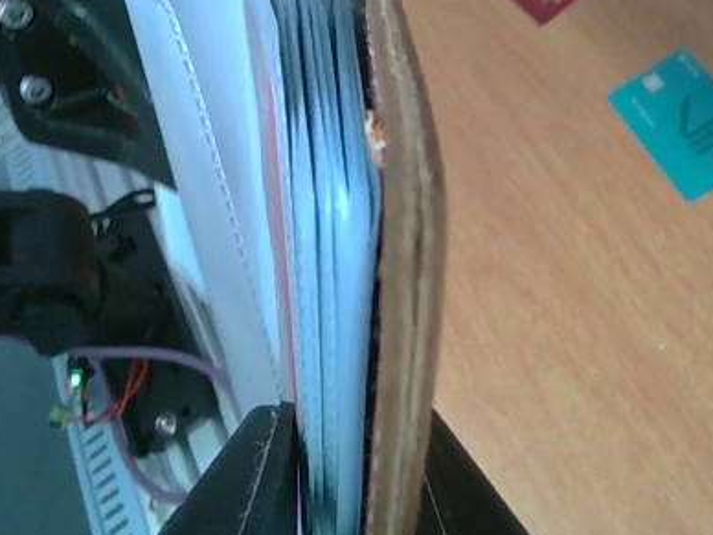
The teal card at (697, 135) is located 37.5 cm from the end effector's fingertips.
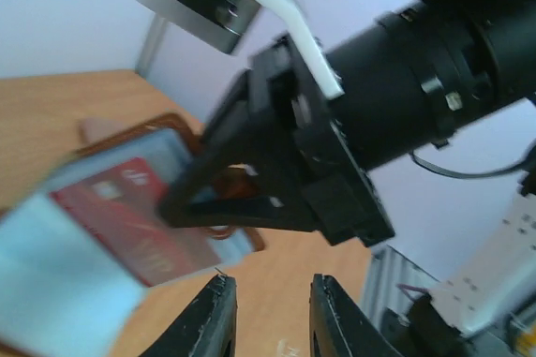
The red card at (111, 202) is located 12.0 cm from the end effector's fingertips.
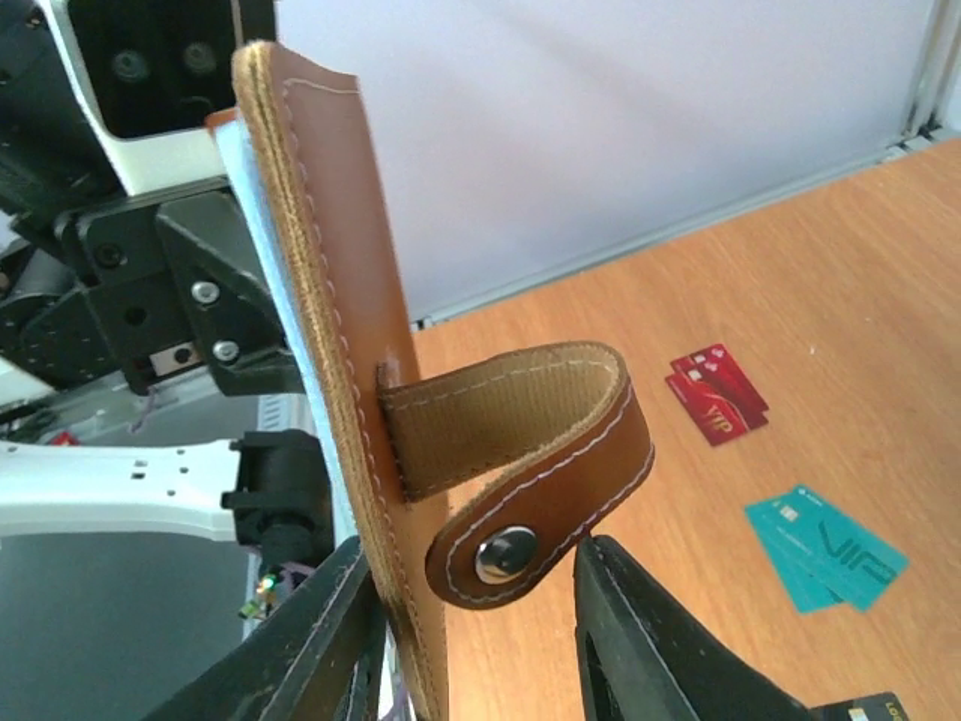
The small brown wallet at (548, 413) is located 2.7 cm from the end effector's fingertips.
